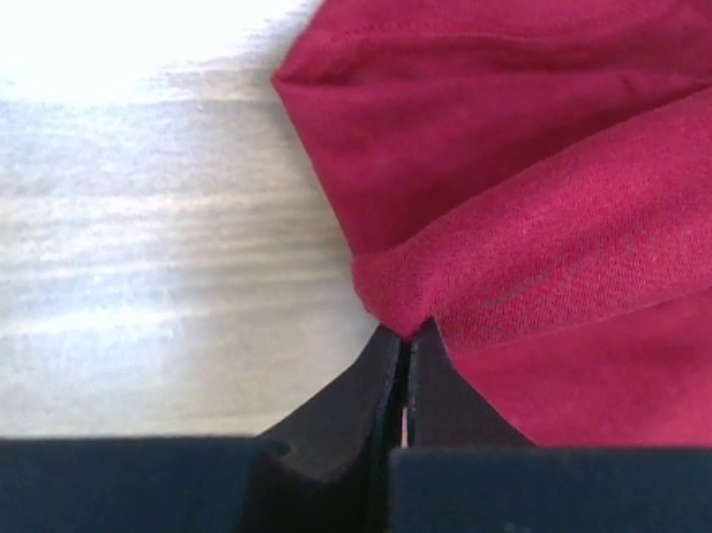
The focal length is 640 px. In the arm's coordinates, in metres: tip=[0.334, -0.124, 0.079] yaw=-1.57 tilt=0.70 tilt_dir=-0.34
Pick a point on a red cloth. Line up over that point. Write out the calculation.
Red cloth: pixel (652, 172)
Going straight down, the gripper lands at: (363, 262)
Gap right in the picture ≈ 0.068 m
Gap up in the picture ≈ 0.034 m
Picture right, in the arm's axes = (cos(yaw), sin(yaw)) = (cos(-1.57), sin(-1.57)) = (0.001, -1.000)
Picture up, in the arm's axes = (-sin(yaw), cos(yaw)) = (1.000, 0.001)
Move = gap right × picture right + gap up × picture up = 0.068 × (0.001, -1.000) + 0.034 × (1.000, 0.001) = (0.034, -0.068) m
New position = tip + move = (0.334, -0.124) + (0.034, -0.068) = (0.368, -0.192) m
Length of the move = √(0.034² + (-0.068)²) = 0.076 m
Already lined up (within 0.02 m)? 0.076 ≥ 0.02, so no
